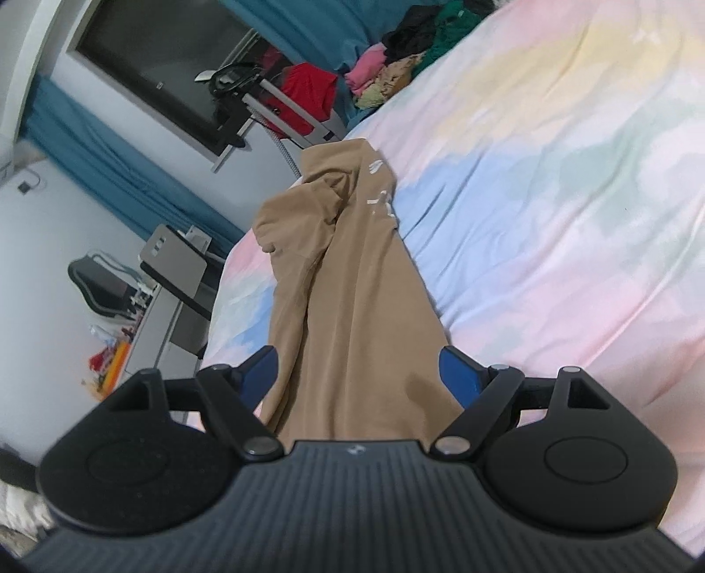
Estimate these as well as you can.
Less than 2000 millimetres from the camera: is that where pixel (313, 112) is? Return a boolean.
True
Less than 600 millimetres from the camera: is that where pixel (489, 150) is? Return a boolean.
True
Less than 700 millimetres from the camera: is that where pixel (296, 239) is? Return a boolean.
True
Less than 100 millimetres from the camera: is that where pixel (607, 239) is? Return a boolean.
False
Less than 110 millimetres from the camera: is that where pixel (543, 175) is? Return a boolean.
False
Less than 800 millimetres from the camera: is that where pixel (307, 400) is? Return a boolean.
True
